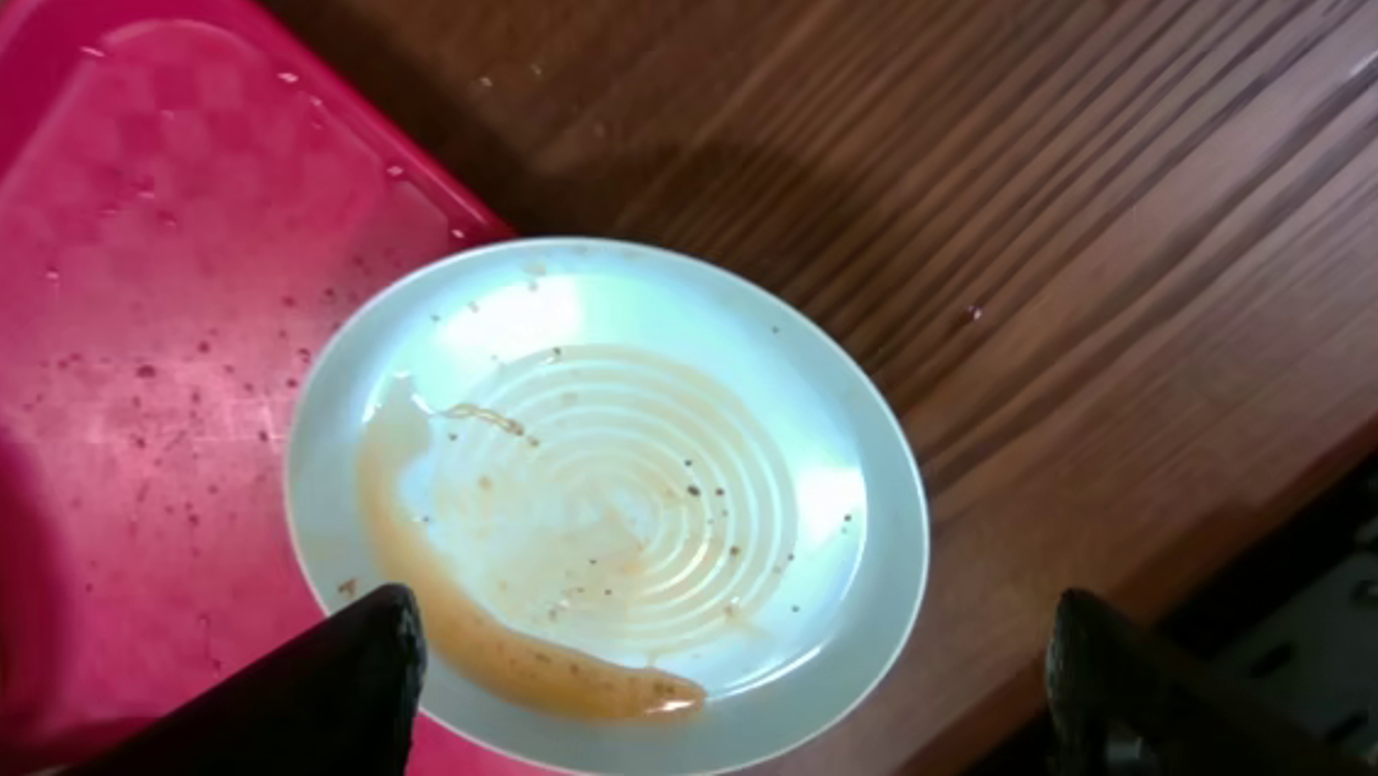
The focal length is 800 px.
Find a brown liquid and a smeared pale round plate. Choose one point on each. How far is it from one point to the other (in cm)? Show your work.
Brown liquid: at (537, 674), depth ≈ 27.1 cm
Smeared pale round plate: at (640, 473), depth ≈ 24.8 cm
Gap across the image ≈ 8.3 cm
Depth gap = 27.1 - 24.8 = 2.3 cm
Straight-line distance = sqrt(gap across the image^2 + depth gap^2) = sqrt(8.3^2 + 2.3^2) = 8.6 cm
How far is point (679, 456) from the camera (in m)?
0.243
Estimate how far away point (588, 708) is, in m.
0.275
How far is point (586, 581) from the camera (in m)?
0.263
